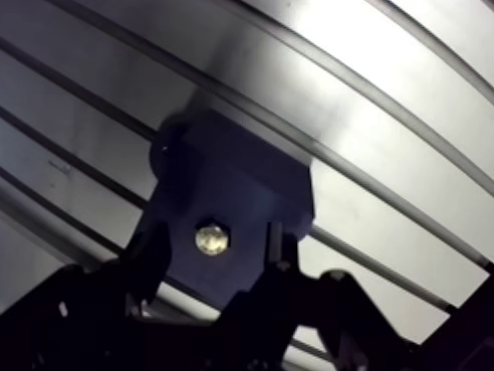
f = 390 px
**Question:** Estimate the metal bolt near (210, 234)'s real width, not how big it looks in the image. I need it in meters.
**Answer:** 0.015 meters wide.

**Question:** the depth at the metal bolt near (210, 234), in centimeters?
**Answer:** Roughly 18.7 centimeters from the viewpoint.

